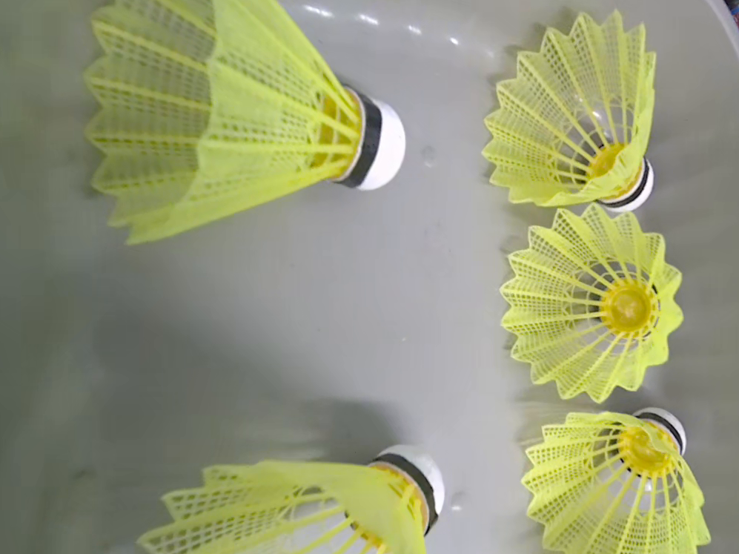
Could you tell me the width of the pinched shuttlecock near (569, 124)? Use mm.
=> It's about 57 mm across.
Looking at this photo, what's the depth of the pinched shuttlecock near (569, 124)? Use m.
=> 0.183 m from the camera.
